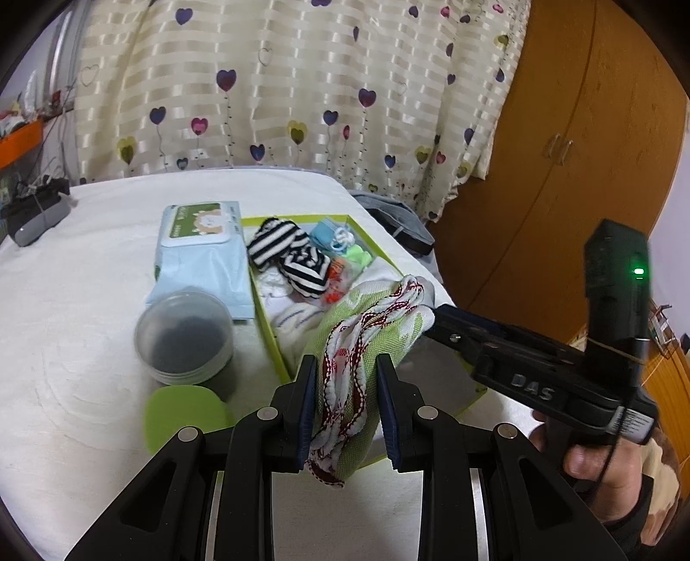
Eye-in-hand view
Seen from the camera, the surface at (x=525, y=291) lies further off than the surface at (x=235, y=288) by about 58 centimeters.
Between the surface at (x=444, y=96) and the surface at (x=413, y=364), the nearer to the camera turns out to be the surface at (x=413, y=364).
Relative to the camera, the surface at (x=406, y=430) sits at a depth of 7 centimeters.
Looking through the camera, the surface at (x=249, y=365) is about 20 centimeters away.
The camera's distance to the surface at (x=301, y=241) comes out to 25 centimeters.
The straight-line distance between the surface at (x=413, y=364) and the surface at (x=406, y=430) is 13 centimeters.
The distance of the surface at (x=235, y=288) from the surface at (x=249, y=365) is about 6 centimeters.
